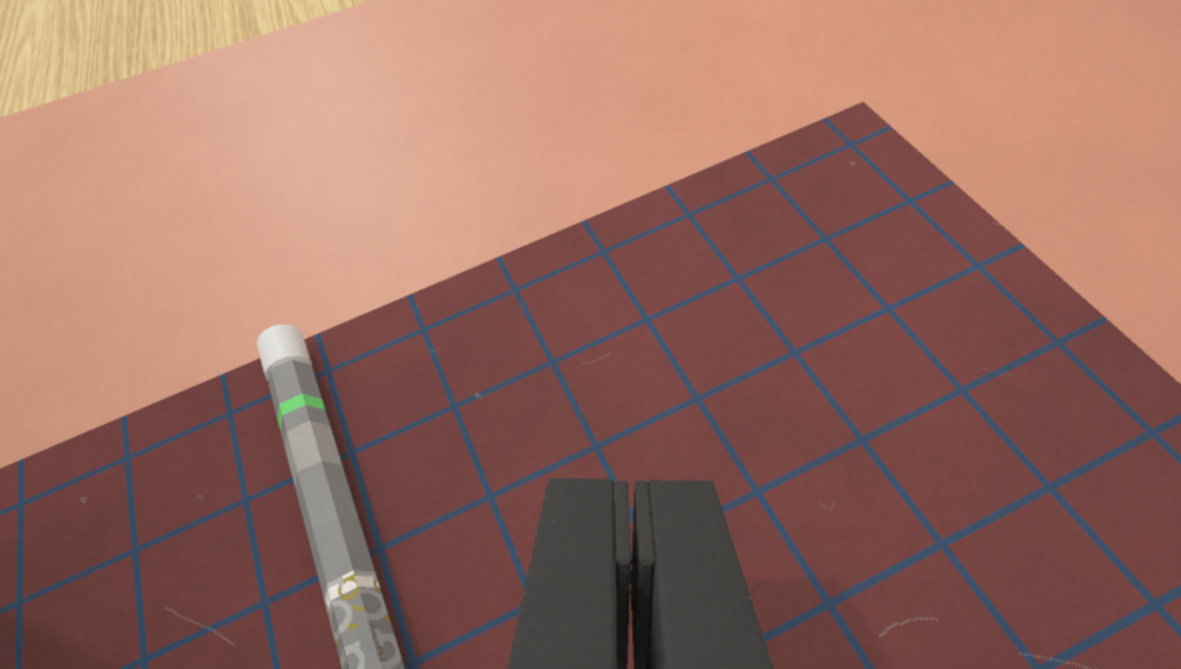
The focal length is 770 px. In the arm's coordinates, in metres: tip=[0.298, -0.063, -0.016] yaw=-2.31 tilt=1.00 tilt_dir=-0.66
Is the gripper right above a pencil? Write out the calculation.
Pencil: at (327, 506)
Going straight down, the gripper lands at: (644, 598)
Error right in the picture ≈ -0.061 m
Error up in the picture ≈ 0.016 m
Picture right, in the arm's axes = (cos(yaw), sin(yaw)) = (cos(-2.31), sin(-2.31)) = (-0.674, -0.739)
Picture up, in the arm's axes = (-sin(yaw), cos(yaw)) = (0.739, -0.674)
Move = error right × picture right + error up × picture up = -0.061 × (-0.674, -0.739) + 0.016 × (0.739, -0.674) = (0.053, 0.034) m
Target = tip + move = (0.298, -0.063) + (0.053, 0.034) = (0.351, -0.029) m
Distance to move = √(0.053² + 0.034²) = 0.063 m
Lined up (within 0.02 m)? 0.063 ≥ 0.02, so no
